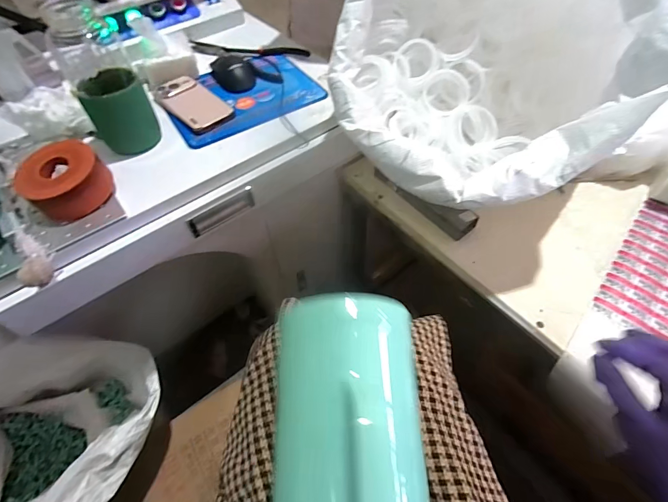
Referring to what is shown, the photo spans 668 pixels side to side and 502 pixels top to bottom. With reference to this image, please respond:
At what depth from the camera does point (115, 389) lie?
34.02 inches

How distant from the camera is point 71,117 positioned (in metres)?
0.56

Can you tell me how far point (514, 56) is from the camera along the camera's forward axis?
516 mm

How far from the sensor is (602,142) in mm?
374

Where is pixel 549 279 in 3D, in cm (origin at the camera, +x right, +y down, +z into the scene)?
(31.8, 4.2, 54.0)

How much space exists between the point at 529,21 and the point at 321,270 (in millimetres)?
604

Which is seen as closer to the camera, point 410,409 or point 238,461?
point 410,409

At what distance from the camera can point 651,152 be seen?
59.3 cm

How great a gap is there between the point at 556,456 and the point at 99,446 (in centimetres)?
85.9

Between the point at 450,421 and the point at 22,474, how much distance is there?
0.99m

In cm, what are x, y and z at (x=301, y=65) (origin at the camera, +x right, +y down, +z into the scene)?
(-6.2, -35.2, 69.7)

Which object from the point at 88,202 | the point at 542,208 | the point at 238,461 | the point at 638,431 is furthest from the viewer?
the point at 542,208

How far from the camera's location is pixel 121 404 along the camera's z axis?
33.80 inches

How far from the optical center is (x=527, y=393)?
0.75 metres

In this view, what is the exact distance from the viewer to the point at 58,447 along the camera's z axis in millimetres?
859

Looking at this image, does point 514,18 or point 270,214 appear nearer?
point 514,18

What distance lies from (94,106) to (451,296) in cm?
75.6

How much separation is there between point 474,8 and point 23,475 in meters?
1.29

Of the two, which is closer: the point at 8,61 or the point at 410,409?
the point at 410,409

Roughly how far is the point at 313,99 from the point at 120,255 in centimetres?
39.1

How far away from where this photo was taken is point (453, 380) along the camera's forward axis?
1.507 feet

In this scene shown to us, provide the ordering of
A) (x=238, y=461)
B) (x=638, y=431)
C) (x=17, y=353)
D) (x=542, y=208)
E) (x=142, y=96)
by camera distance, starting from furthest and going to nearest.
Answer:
(x=17, y=353) > (x=542, y=208) > (x=142, y=96) > (x=238, y=461) > (x=638, y=431)

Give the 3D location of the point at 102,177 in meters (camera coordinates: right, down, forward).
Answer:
(-0.311, -0.098, 0.492)
